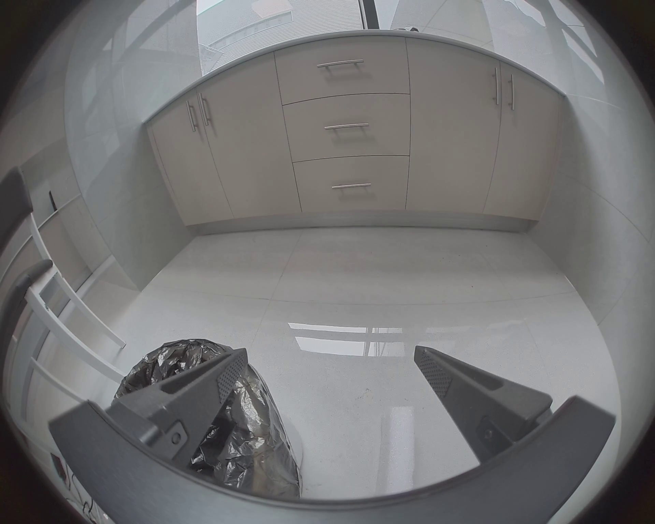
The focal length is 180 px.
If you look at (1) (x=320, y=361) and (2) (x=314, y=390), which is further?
(1) (x=320, y=361)

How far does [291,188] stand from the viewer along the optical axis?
27.95 inches

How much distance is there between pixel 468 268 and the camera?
542 millimetres

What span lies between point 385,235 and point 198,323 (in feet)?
2.647

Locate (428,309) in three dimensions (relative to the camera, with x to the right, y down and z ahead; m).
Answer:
(0.287, 0.132, 0.449)

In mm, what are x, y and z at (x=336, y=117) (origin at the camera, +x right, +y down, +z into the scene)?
(33, -505, 510)

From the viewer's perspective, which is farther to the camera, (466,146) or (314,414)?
(466,146)

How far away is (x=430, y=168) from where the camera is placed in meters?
0.565

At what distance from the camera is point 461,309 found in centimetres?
42.6

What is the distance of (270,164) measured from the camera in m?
0.651

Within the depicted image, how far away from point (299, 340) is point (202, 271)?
0.599m

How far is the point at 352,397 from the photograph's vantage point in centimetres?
30.8

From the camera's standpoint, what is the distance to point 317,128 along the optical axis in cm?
54.3

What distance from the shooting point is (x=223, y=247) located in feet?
2.783

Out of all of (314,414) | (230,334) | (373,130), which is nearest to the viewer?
(314,414)

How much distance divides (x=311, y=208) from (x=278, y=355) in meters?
0.593

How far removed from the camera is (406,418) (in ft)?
0.845

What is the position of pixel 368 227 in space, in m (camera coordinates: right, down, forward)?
(0.202, -0.169, 0.831)

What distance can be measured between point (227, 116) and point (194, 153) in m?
0.258

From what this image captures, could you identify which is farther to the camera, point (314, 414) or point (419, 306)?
point (419, 306)

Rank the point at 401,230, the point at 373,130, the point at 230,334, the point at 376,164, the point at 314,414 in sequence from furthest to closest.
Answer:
the point at 401,230 > the point at 376,164 > the point at 373,130 > the point at 230,334 > the point at 314,414

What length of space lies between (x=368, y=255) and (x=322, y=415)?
532 mm

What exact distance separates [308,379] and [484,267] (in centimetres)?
70.9
